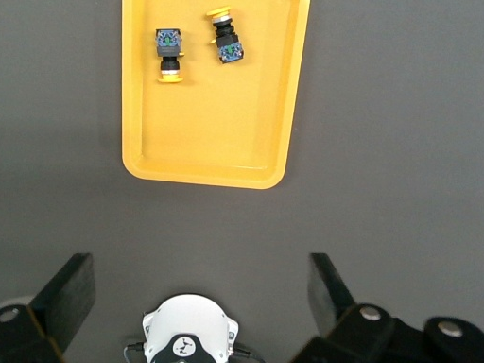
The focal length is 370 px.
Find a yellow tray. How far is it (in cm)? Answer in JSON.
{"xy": [216, 127], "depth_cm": 60.7}
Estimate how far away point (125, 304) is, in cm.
72.7
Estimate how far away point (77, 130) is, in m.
0.62
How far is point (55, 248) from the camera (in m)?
0.69
